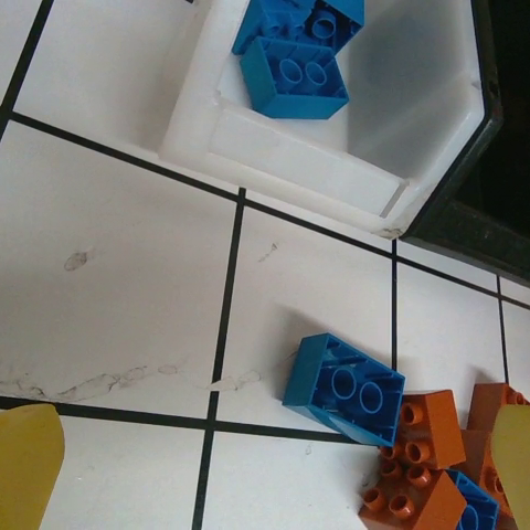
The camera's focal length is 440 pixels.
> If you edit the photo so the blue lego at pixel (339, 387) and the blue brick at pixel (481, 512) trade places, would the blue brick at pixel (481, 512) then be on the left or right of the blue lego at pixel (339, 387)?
left
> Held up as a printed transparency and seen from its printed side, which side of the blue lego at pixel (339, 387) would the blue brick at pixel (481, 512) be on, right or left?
right
